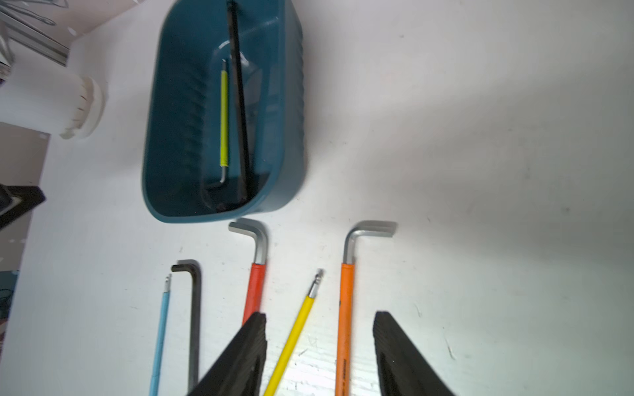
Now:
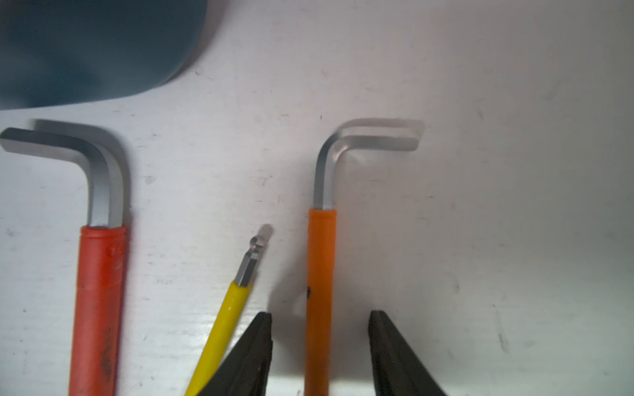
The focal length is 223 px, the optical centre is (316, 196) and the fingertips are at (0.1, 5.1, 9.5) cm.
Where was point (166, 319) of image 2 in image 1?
[278, 311]
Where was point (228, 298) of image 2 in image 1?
[304, 303]
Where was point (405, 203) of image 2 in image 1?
[389, 263]
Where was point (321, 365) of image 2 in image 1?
[346, 342]
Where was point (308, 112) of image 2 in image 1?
[343, 216]
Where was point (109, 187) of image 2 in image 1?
[262, 247]
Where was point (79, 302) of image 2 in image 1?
[248, 295]
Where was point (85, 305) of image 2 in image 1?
[250, 296]
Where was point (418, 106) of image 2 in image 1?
[395, 215]
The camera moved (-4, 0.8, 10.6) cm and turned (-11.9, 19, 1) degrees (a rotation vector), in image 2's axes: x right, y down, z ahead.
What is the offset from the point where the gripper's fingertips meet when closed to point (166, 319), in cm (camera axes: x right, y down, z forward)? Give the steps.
Match in image 1: (278, 311)
Lens distortion: small, but non-square pixels can throw off triangulation
Depth ≈ 9.6 cm
Right of the camera ≈ -6.5 cm
Down from the camera ≈ 5.0 cm
Offset = (right, down, depth) − fingertips = (-6.5, 5.0, 9.6) − (0.1, 5.1, 9.5) = (-6.6, -0.1, 0.1) cm
Between the fingers? no
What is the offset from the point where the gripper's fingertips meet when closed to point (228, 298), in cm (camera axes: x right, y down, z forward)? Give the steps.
Match in image 1: (304, 303)
Lens distortion: small, but non-square pixels can throw off triangulation
Depth ≈ 8.9 cm
Right of the camera ≈ -3.6 cm
Down from the camera ≈ 3.8 cm
Offset = (right, down, depth) − fingertips = (-3.6, 3.8, 8.9) − (0.1, 5.1, 9.5) = (-3.7, -1.3, -0.6) cm
Between the fingers? maybe
